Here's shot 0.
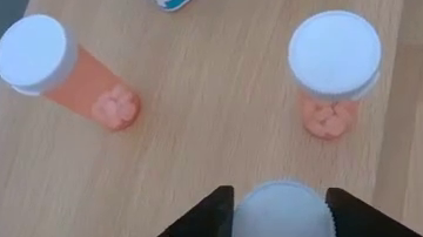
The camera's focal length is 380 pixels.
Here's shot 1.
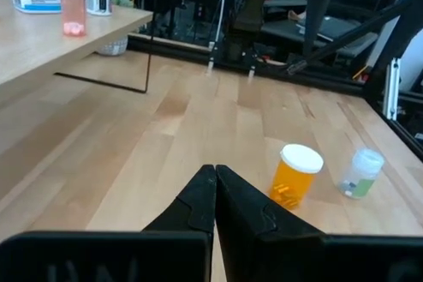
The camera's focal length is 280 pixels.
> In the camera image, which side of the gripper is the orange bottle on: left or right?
right
